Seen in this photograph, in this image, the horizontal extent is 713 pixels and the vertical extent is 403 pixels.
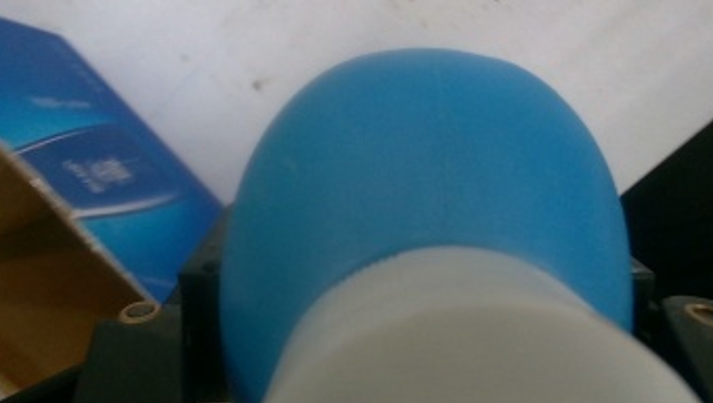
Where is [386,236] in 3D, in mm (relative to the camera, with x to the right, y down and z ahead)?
(5, 6, 80)

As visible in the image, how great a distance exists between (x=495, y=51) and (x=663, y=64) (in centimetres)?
12.7

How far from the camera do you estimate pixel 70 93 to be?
11.05 inches

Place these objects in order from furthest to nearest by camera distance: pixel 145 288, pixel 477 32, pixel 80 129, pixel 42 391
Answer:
pixel 477 32 > pixel 80 129 > pixel 145 288 > pixel 42 391

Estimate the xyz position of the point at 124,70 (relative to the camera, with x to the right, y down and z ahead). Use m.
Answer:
(-0.175, -0.099, 0.341)

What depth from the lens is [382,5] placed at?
0.334 m

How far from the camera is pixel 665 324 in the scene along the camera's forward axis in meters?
0.087

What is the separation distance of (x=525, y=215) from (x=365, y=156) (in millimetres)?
31

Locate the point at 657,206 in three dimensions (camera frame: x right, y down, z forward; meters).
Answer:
(0.294, 0.005, 0.448)

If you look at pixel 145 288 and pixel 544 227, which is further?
pixel 145 288

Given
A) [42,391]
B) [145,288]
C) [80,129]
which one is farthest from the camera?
[80,129]

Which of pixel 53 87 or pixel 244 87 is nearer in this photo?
pixel 53 87

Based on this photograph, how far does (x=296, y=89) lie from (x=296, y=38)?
3.6 cm

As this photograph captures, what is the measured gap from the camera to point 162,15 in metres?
0.334

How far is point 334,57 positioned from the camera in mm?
341

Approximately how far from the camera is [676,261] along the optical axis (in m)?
0.452

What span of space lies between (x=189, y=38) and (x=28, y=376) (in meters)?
0.242

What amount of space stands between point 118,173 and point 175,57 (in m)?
0.122

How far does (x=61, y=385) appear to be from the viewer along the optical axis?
3.14 inches

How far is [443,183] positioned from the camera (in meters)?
0.083

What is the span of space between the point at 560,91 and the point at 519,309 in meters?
0.331

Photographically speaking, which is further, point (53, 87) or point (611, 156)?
point (611, 156)

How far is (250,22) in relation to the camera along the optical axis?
33.6 cm
